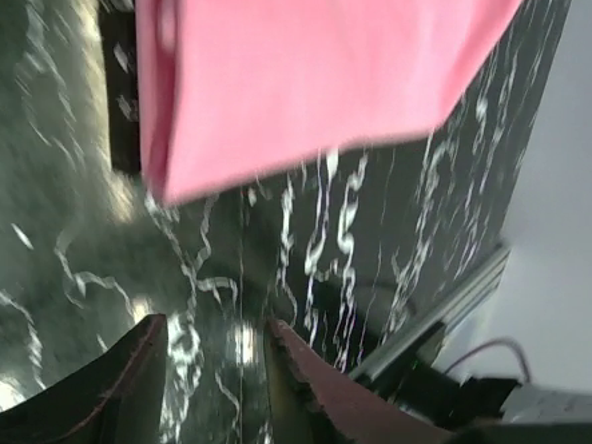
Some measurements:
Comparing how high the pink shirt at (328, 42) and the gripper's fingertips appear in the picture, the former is higher.
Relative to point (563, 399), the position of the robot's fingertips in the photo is higher.
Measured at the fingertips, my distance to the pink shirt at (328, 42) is 0.18 m.
